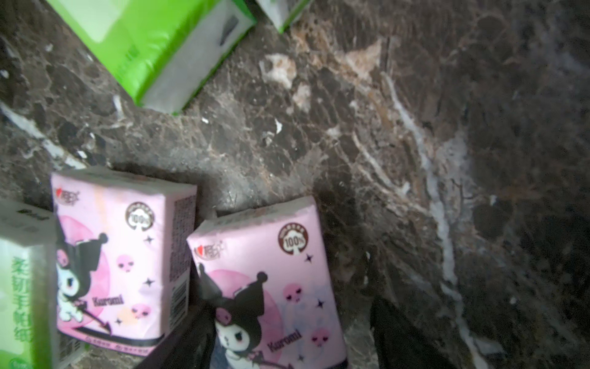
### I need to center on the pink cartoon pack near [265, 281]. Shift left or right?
Hmm, left.

